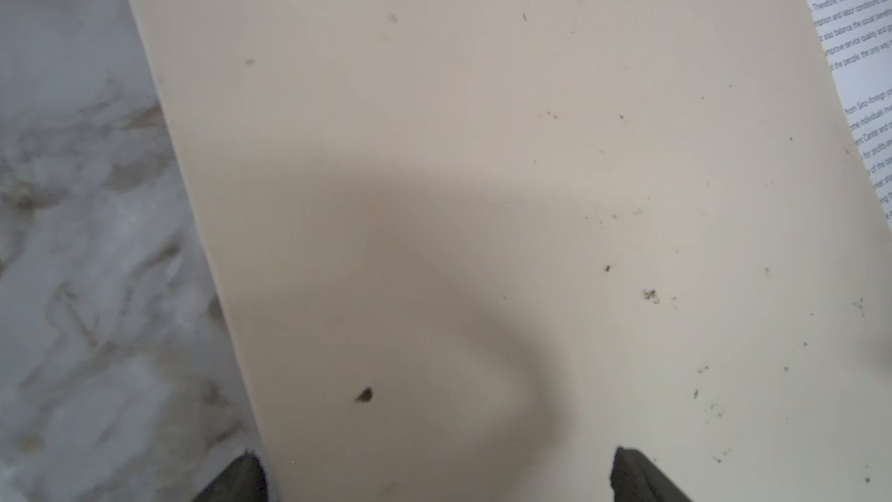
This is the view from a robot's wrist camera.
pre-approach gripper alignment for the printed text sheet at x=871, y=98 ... 19 cm to the right / 5 cm up.
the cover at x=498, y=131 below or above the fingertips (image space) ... Above.
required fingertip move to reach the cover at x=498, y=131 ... 2 cm to the right / 6 cm up / 6 cm forward.
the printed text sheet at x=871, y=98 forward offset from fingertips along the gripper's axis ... 13 cm.
